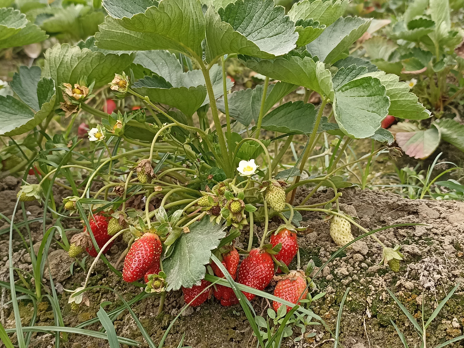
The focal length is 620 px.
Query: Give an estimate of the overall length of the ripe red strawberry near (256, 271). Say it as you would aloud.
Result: four centimetres
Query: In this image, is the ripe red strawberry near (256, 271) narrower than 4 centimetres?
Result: yes
